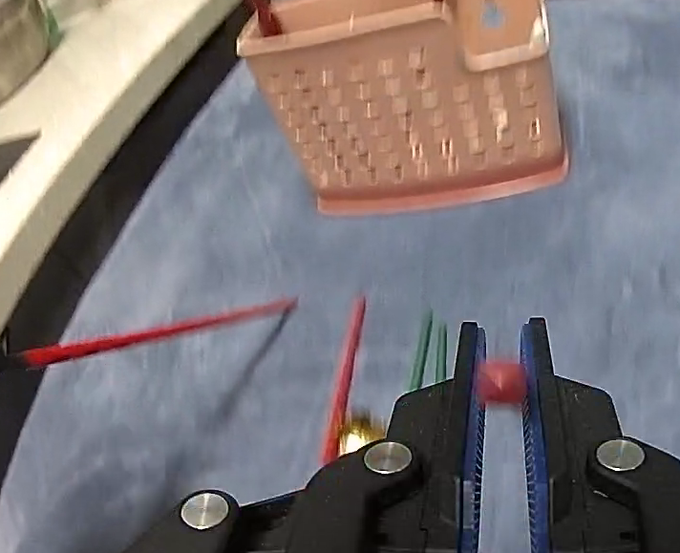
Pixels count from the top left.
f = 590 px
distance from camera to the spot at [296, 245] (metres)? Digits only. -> 0.433
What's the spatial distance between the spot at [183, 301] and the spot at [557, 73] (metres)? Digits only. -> 0.351
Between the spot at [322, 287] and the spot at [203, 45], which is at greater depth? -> spot at [203, 45]
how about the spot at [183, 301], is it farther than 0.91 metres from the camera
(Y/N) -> N
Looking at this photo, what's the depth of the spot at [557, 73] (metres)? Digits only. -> 0.442
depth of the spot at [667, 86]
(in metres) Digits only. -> 0.385
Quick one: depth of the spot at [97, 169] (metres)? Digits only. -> 0.588
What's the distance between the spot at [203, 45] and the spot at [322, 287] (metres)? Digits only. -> 0.477
